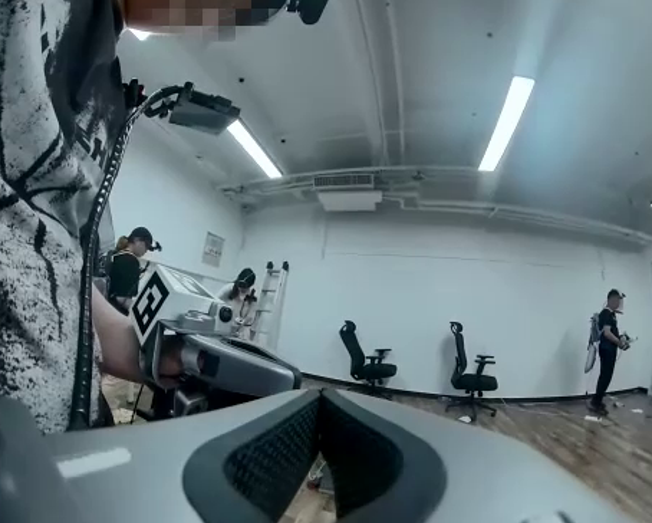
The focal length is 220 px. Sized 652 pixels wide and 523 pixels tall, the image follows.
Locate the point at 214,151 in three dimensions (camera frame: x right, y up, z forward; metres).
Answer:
(-1.595, 1.624, 2.817)

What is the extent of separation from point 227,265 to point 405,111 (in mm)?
3589

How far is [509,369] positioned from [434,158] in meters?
3.166

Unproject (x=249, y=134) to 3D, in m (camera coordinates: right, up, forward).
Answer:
(-0.903, 1.534, 2.360)

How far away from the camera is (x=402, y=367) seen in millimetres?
2828

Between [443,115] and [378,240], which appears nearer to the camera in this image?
[443,115]

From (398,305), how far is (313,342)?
4.842 ft

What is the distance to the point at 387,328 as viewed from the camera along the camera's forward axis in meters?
3.126

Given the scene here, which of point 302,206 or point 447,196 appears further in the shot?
point 302,206

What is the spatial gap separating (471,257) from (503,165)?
1.492 metres

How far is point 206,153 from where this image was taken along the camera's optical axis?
9.354 ft

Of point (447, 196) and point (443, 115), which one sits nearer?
point (443, 115)

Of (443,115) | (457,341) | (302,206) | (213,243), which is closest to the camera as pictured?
(443,115)

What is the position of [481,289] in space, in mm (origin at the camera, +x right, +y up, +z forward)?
(2437, -391, 2961)

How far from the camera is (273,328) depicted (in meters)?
3.553

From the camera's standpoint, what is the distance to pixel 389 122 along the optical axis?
2.317m

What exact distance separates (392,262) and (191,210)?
10.817ft

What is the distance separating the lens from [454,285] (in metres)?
3.108

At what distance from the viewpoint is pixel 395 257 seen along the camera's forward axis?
11.633 ft

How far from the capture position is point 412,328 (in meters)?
3.024

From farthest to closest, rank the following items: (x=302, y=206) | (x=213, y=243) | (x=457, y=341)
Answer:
(x=302, y=206) → (x=213, y=243) → (x=457, y=341)

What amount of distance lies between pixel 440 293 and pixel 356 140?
8.219 feet

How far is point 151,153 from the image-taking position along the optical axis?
2275 millimetres
